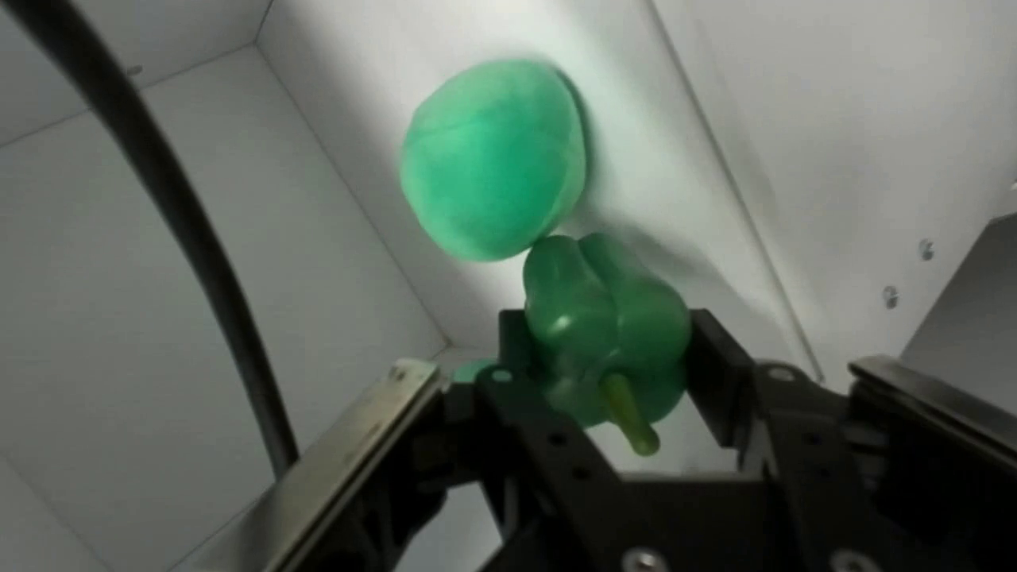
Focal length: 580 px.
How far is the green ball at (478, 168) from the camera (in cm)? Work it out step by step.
Physical size ≈ 6.2 cm
Endpoints: (409, 203), (579, 118)
Size in pixels = √((579 - 409)² + (203 - 118)²) = 190 px
Depth = focal length · physical size / size in pixels = 580 · 6.2 / 190 = 18.9 cm
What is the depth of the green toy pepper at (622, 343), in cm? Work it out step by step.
Physical size ≈ 4.6 cm
Endpoints: (527, 297), (683, 374)
Size in pixels = √((683 - 527)² + (374 - 297)²) = 174 px
Depth = focal length · physical size / size in pixels = 580 · 4.6 / 174 = 15.3 cm
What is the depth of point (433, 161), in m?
0.178
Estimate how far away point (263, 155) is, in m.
0.361
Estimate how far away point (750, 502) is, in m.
0.091
